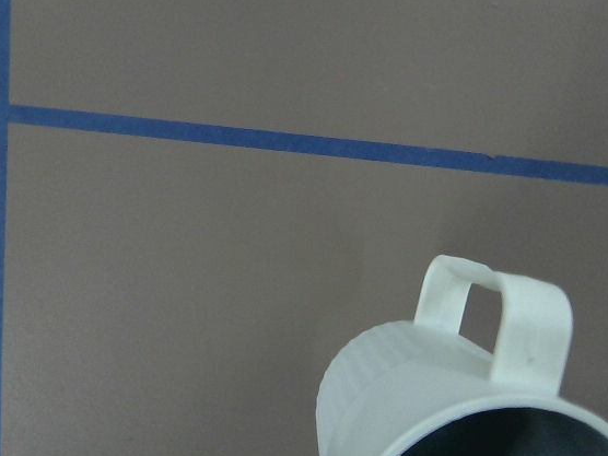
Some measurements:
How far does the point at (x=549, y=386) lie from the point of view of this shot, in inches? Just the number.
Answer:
6.8
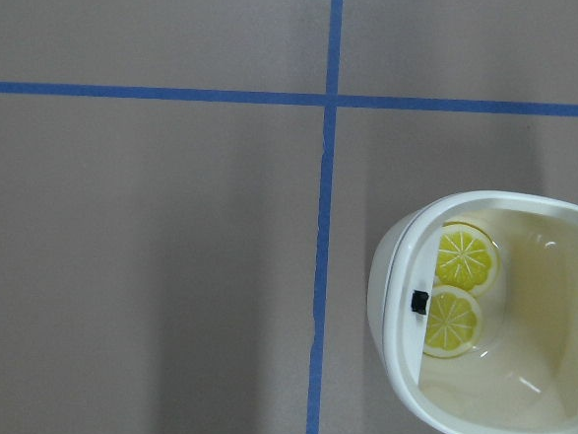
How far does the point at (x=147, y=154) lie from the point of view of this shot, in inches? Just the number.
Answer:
15.5
